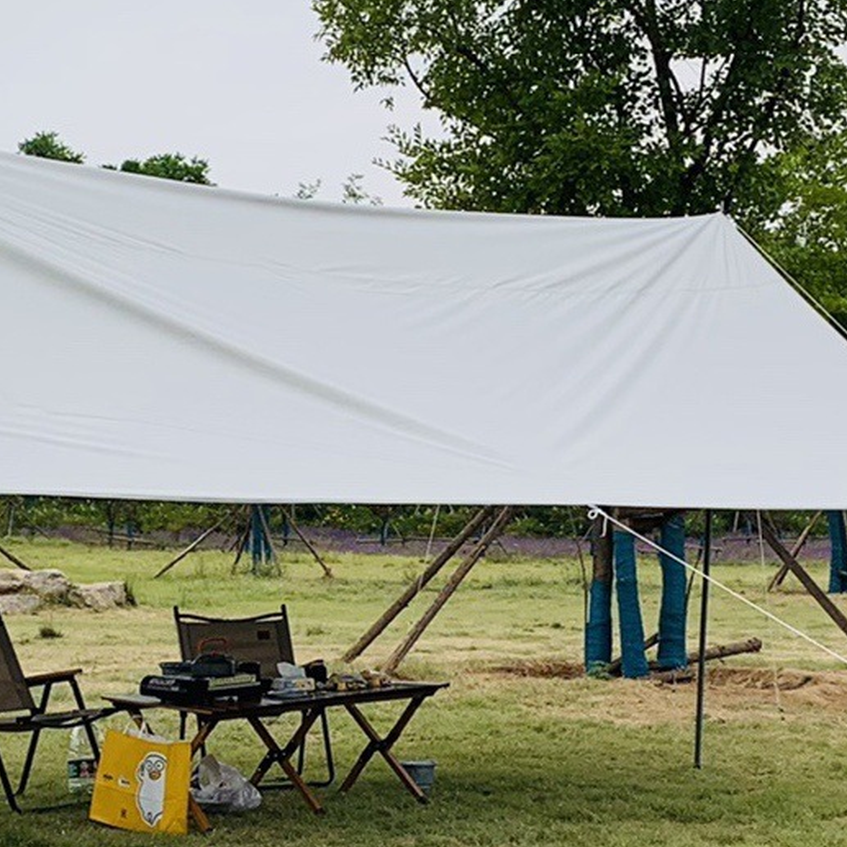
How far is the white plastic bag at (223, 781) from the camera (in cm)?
696.5
